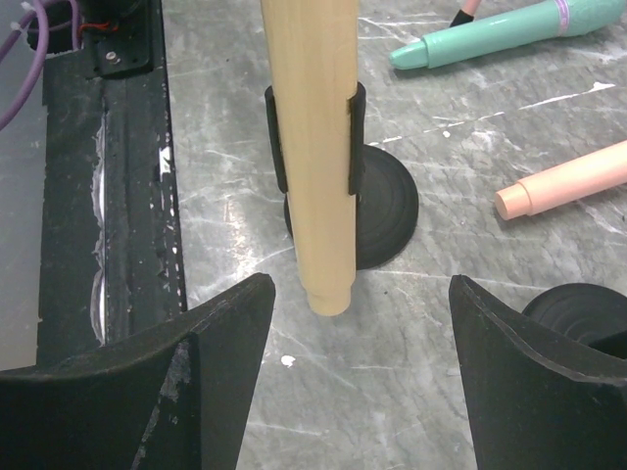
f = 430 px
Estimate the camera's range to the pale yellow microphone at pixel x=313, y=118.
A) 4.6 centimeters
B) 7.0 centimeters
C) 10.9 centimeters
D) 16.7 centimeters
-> D) 16.7 centimeters
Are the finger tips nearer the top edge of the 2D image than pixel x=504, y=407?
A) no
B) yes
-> B) yes
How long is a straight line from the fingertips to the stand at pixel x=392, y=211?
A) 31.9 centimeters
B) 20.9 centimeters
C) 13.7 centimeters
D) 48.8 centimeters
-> B) 20.9 centimeters
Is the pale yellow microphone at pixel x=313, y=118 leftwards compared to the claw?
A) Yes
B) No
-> A) Yes
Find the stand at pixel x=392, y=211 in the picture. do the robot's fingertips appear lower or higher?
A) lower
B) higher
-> A) lower
